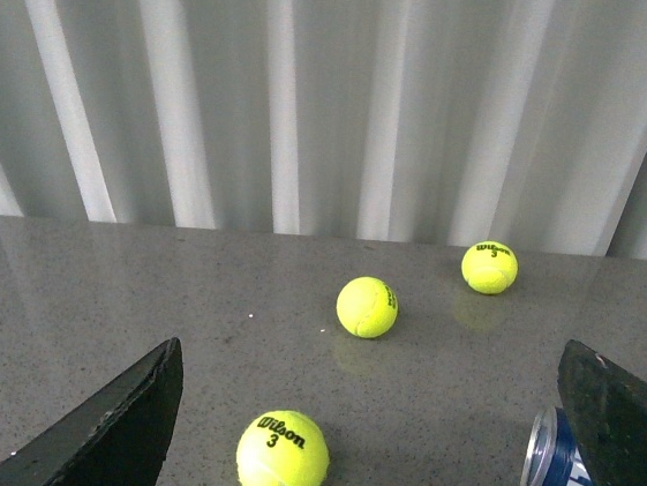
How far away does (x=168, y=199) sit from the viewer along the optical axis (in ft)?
2.413

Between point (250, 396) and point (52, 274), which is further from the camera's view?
point (52, 274)

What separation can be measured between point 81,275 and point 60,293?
4.3 centimetres

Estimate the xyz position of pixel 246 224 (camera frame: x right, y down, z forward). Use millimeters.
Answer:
(-126, -30, 755)

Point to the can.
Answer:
[549, 477]

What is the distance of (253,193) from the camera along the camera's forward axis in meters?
0.723

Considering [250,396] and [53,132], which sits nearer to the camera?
[250,396]

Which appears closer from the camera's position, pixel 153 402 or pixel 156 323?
pixel 153 402

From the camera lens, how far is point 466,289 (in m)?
0.619

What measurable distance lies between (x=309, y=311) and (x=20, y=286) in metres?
0.365

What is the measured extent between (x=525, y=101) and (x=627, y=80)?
0.425ft

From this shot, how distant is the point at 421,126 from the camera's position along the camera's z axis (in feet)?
2.082

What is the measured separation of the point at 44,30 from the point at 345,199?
1.477ft

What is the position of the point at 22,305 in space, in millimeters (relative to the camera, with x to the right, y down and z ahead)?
(-357, 74, 539)

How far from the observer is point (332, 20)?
57.9 centimetres

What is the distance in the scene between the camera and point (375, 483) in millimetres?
362

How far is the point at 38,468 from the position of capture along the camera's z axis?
0.062 m

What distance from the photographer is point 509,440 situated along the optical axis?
15.91 inches
